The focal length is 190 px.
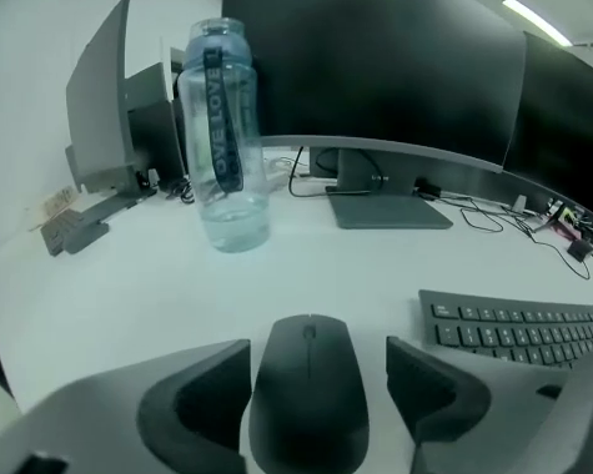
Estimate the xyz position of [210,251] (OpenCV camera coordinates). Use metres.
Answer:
(-0.113, 0.018, 0.240)

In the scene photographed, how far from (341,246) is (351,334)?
124 millimetres

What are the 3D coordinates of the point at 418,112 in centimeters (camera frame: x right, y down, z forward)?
(18.3, -19.9, 23.0)

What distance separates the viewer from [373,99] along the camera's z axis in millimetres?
227

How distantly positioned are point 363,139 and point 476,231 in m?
0.27

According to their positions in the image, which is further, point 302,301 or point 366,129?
point 366,129

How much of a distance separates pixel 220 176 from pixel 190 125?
0.06 m

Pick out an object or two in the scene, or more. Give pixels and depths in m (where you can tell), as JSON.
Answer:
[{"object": "black mouse", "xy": [308, 402], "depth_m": 0.068}, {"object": "clear water bottle", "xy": [221, 134]}]

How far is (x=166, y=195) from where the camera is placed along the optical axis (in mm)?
457

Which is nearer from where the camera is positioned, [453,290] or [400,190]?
[453,290]

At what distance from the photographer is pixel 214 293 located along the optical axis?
0.18 m

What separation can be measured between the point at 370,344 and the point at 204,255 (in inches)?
8.46

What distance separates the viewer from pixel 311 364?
0.09 meters

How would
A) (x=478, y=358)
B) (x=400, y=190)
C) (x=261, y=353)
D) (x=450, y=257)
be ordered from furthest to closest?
(x=400, y=190), (x=450, y=257), (x=261, y=353), (x=478, y=358)

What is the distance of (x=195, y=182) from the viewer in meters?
0.19

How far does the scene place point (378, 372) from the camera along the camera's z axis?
0.11m

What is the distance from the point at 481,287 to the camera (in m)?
0.16

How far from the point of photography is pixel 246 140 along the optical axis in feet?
0.58
